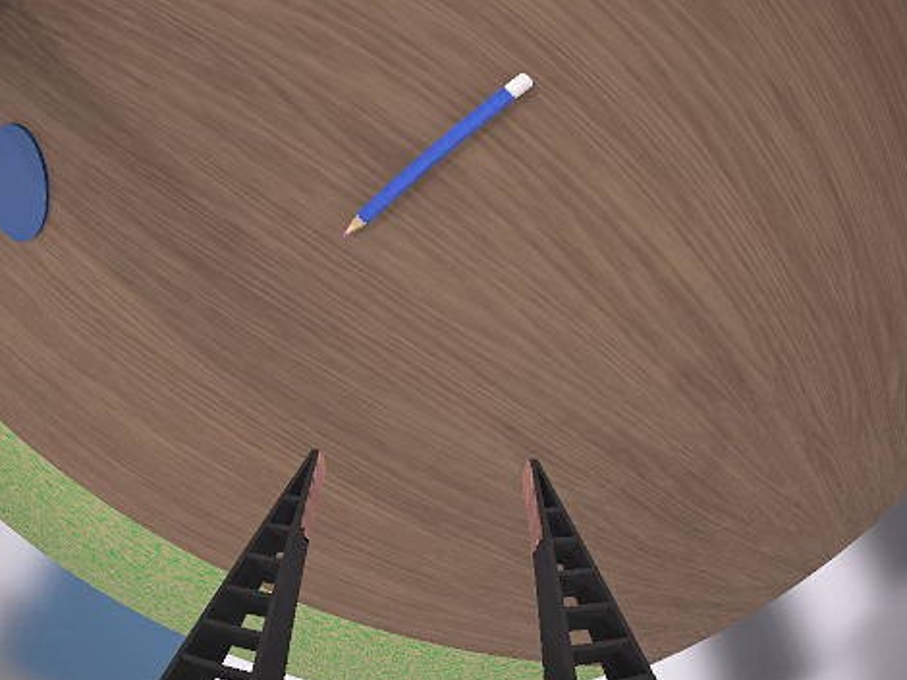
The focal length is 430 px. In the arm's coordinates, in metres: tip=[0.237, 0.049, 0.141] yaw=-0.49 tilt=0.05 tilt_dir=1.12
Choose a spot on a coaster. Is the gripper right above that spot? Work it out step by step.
Coaster: pixel (16, 182)
Spot straight below the gripper: (432, 301)
Gap right in the image ≈ -0.313 m
Gap up in the image ≈ 0.089 m
Image right, in the arm's axes = (cos(yaw), sin(yaw)) = (cos(-0.49), sin(-0.49)) = (0.882, -0.471)
Image up, in the arm's axes = (-sin(yaw), cos(yaw)) = (0.471, 0.882)
Move = gap right × image right + gap up × image up = -0.313 × (0.882, -0.471) + 0.089 × (0.471, 0.882) = (-0.234, 0.226) m
Target = tip + move = (0.237, 0.049) + (-0.234, 0.226) = (0.003, 0.275) m
Distance to move = √((-0.234)² + 0.226²) = 0.325 m
Lined up (within 0.02 m)? 0.325 ≥ 0.02, so no
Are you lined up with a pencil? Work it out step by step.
Pencil: pixel (440, 149)
Spot straight below the gripper: (432, 301)
Gap right in the image ≈ 0.001 m
Gap up in the image ≈ 0.088 m
Image right, in the arm's axes = (cos(yaw), sin(yaw)) = (cos(-0.49), sin(-0.49)) = (0.882, -0.471)
Image up, in the arm's axes = (-sin(yaw), cos(yaw)) = (0.471, 0.882)
Move = gap right × image right + gap up × image up = 0.001 × (0.882, -0.471) + 0.088 × (0.471, 0.882) = (0.042, 0.077) m
Target = tip + move = (0.237, 0.049) + (0.042, 0.077) = (0.279, 0.126) m
Distance to move = √(0.042² + 0.077²) = 0.088 m
Lined up (within 0.02 m)? 0.088 ≥ 0.02, so no
